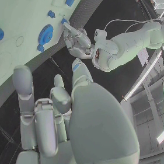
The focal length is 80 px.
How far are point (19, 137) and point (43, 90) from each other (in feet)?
1.576

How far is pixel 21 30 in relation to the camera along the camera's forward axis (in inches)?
5.05

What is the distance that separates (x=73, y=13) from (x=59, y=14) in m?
0.114

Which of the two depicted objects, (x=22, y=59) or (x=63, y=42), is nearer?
(x=22, y=59)

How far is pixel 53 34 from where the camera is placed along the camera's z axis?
29.6 centimetres

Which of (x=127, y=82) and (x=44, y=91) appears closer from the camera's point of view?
(x=44, y=91)

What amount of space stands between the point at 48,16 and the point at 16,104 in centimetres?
68.6

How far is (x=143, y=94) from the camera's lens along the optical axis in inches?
104.30

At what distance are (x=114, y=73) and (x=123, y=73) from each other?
0.522 ft

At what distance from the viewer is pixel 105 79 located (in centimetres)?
115.4

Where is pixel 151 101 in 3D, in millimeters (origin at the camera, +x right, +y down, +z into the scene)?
(2247, 445, 1914)

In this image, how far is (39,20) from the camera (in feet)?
0.546

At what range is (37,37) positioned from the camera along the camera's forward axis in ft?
0.678

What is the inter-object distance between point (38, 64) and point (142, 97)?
3.670 m

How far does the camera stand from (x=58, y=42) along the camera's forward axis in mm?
412

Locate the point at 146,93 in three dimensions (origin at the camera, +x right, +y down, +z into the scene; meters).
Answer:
(2.239, 0.262, 2.161)

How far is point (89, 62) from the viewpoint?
1100 millimetres

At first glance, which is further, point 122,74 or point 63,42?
point 122,74

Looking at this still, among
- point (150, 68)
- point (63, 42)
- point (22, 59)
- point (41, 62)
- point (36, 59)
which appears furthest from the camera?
point (150, 68)

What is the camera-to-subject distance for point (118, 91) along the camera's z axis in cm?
120.2

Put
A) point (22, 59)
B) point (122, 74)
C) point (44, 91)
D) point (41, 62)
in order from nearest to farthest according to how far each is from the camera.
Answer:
1. point (22, 59)
2. point (41, 62)
3. point (44, 91)
4. point (122, 74)

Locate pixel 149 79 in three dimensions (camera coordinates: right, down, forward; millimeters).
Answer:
(3015, -189, 2754)

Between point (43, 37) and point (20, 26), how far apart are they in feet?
0.330
